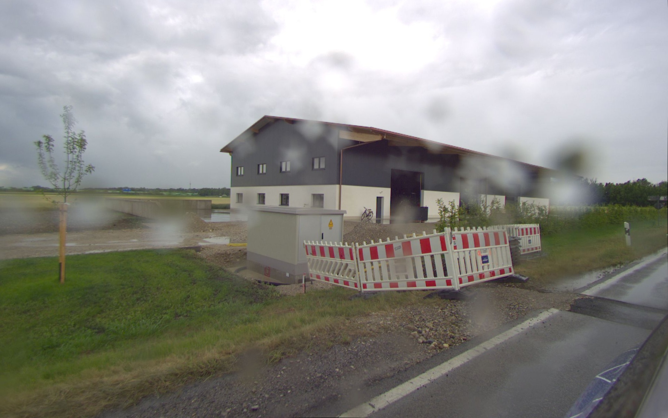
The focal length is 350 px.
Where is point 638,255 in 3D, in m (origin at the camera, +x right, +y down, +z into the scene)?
(9.27, 1.45, 10.36)

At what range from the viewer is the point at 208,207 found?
46376 mm

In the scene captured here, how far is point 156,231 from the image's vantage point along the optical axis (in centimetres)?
1834

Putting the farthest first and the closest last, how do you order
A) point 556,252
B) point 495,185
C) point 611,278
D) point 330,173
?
point 495,185 → point 330,173 → point 556,252 → point 611,278

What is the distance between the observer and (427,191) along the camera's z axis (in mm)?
39778

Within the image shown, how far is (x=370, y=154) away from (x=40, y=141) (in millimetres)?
27975

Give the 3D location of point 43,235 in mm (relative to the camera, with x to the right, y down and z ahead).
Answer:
(-12883, 1304, 15554)

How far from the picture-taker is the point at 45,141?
7.48 metres

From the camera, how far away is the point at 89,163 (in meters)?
7.95

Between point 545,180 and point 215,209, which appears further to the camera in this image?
point 545,180

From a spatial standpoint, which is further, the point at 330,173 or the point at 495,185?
the point at 495,185

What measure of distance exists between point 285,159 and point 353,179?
892cm

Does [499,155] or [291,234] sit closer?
[291,234]

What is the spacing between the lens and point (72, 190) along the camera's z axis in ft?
25.7

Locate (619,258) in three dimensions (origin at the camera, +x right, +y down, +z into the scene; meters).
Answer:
(7.96, 1.42, 9.48)

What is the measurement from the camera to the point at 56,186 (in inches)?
294

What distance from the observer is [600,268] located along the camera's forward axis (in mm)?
8578

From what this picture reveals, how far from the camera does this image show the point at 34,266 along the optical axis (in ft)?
29.7

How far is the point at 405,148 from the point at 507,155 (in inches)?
554

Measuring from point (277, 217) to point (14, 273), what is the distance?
6.61 meters

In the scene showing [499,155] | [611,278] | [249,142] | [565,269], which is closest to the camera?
[611,278]

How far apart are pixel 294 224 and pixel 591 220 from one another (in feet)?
78.1

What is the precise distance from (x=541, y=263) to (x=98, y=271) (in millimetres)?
11707
